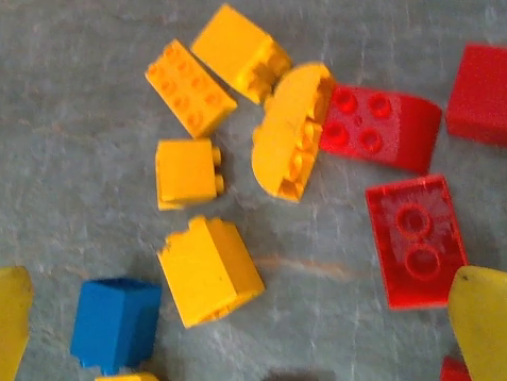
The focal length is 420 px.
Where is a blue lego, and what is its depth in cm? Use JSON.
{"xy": [119, 309], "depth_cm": 21.1}
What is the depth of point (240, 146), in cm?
23.7
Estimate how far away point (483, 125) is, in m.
0.15
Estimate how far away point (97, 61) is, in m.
0.31
